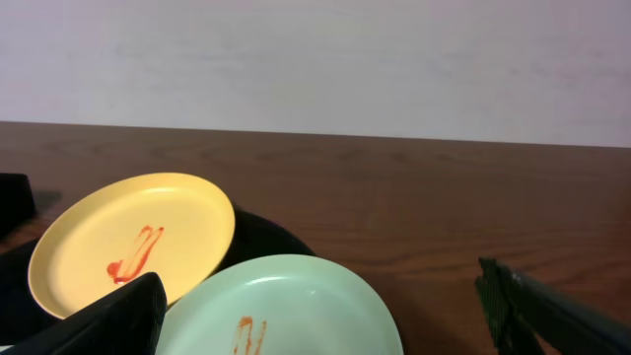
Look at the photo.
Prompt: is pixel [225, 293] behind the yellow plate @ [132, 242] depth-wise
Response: nope

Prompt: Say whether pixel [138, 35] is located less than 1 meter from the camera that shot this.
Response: yep

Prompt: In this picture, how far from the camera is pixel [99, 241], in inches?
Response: 12.5 inches

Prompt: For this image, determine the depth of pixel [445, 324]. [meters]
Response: 0.267 meters

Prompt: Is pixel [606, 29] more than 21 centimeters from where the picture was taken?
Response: yep

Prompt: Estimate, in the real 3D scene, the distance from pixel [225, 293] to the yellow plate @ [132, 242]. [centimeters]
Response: 12.4 centimeters

